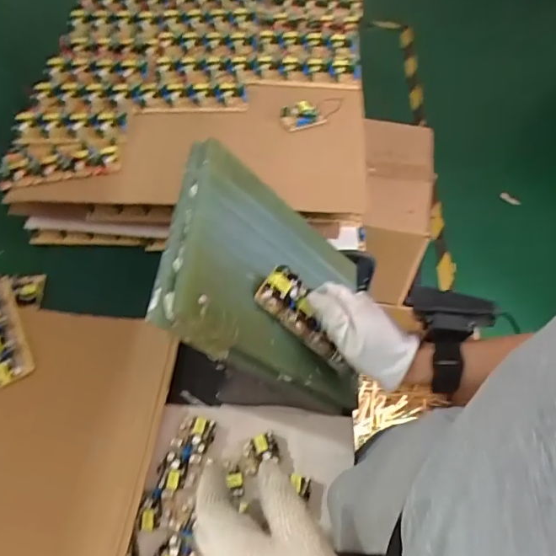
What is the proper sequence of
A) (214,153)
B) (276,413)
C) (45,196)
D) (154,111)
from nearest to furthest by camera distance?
(214,153)
(276,413)
(45,196)
(154,111)

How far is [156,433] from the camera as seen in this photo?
1.606 ft

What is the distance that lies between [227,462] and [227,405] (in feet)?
0.186

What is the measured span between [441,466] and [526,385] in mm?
79

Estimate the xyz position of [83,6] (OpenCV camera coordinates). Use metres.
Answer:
(-0.306, -0.428, 0.741)

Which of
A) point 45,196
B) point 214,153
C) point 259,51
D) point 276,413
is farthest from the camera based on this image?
point 259,51

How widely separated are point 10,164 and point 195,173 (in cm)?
27.6

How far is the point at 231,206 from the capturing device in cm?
41.9

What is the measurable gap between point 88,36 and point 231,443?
592mm

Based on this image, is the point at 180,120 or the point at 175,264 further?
the point at 180,120

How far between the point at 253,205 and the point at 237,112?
0.770 feet

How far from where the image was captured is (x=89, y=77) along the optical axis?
0.636m

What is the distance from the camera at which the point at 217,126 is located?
62.4cm

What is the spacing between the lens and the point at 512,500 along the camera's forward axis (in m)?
0.209

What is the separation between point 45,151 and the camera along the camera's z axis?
562 mm

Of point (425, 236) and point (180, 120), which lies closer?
point (180, 120)

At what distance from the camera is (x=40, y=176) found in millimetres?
545

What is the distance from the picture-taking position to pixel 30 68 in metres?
0.771

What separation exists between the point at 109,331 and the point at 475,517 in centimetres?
46.2

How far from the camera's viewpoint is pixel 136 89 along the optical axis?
2.042 feet

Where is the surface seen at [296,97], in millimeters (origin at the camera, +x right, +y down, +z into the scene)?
(24, -238, 628)

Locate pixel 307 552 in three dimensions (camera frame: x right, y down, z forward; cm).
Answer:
(1.7, 16.6, 28.5)

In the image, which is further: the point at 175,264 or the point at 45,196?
the point at 45,196
